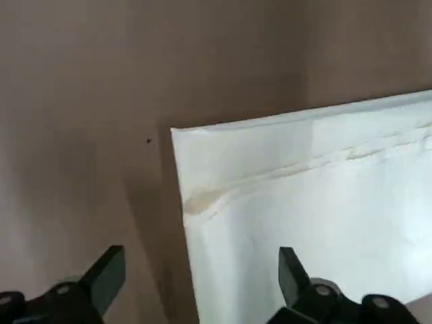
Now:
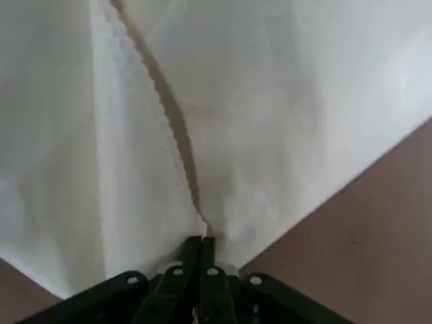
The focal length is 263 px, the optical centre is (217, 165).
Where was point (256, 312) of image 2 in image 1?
on the gripper
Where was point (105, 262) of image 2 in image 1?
out of view
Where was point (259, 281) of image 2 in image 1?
on the gripper
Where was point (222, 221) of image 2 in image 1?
out of view
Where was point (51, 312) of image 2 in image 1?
on the gripper
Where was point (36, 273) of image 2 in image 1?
out of view
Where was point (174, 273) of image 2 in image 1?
on the gripper
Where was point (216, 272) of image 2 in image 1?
on the gripper
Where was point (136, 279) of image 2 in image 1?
on the gripper
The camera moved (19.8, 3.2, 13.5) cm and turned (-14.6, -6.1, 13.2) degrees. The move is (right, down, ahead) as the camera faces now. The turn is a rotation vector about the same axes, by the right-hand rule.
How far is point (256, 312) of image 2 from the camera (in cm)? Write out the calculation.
Match in image 1: it moves with the camera, so can't triangulate
Depth ≈ 10.0 cm
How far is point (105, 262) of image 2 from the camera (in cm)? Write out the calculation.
Match in image 1: out of view, so can't triangulate
Depth ≈ 18.7 cm
